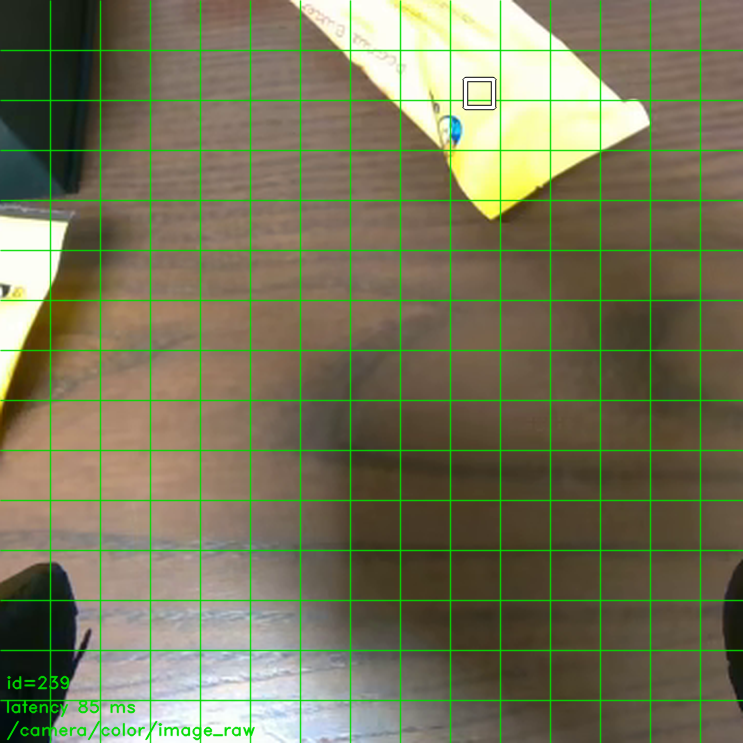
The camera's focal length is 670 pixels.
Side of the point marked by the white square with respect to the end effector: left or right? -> right
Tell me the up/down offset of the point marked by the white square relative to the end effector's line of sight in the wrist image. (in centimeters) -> up: 6.3 centimeters
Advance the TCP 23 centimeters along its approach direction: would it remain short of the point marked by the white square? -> nope
